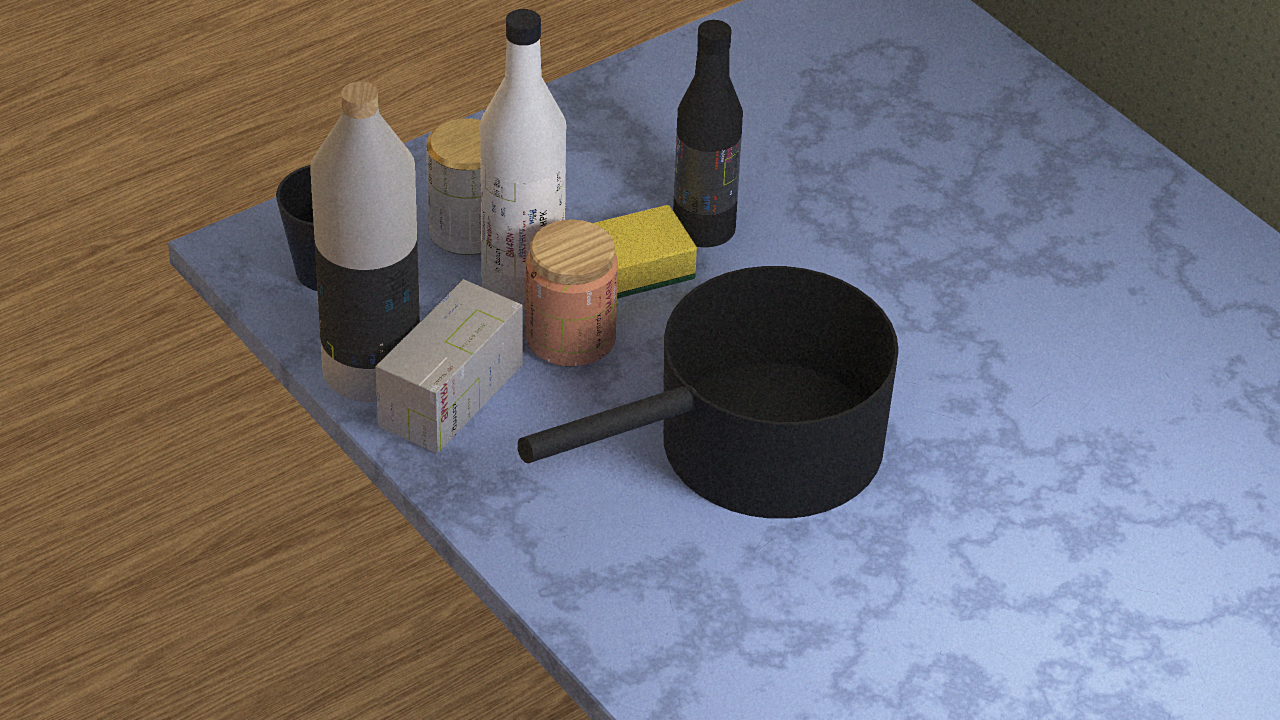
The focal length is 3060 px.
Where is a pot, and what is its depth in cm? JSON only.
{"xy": [768, 373], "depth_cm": 274.2}
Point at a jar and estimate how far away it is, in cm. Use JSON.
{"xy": [571, 293], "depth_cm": 268.0}
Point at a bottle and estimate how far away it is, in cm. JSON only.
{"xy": [709, 143], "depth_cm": 278.8}
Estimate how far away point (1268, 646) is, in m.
2.523
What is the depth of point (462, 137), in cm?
280.8
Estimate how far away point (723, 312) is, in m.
2.697
